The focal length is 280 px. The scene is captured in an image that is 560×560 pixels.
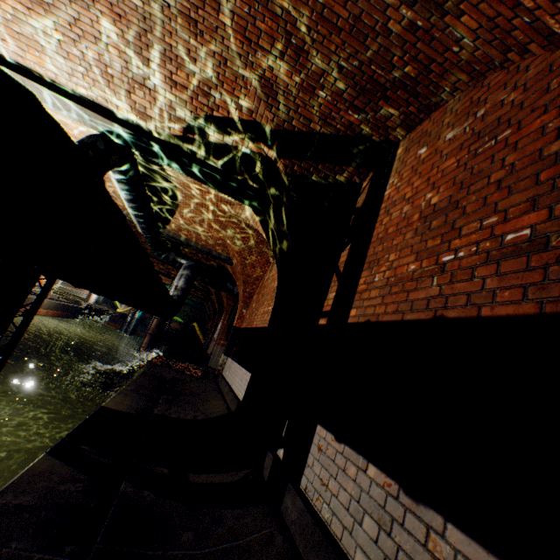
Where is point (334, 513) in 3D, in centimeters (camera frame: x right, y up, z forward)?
(40, -169, 203)

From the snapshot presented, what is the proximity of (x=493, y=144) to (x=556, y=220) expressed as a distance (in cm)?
95

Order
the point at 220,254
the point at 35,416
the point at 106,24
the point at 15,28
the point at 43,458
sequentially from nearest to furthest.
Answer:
1. the point at 43,458
2. the point at 106,24
3. the point at 15,28
4. the point at 220,254
5. the point at 35,416

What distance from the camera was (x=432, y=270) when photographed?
6.97 ft

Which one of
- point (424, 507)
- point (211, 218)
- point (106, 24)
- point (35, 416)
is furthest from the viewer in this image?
point (35, 416)

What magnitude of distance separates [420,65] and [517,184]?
1.73m

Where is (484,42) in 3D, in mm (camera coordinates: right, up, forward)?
(1582, 1839, 2168)

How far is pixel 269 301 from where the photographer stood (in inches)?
280

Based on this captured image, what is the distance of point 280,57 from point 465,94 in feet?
6.51

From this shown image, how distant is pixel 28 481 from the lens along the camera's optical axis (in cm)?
242

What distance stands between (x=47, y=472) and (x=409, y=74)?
5.20 m

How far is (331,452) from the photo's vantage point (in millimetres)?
2354

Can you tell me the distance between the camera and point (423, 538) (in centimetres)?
141

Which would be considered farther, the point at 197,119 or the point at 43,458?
the point at 197,119

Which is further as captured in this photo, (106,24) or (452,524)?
(106,24)

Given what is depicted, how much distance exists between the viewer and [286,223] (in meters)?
4.96

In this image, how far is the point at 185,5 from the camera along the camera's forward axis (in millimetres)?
3000

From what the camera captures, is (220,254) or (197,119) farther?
(220,254)

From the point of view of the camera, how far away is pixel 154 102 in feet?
13.9

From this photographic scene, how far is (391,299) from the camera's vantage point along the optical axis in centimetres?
245

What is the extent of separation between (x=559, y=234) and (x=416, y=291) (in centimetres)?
92

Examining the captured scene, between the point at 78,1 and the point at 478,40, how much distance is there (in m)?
4.36

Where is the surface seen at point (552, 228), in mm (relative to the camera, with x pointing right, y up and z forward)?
(1404, 264, 1442)
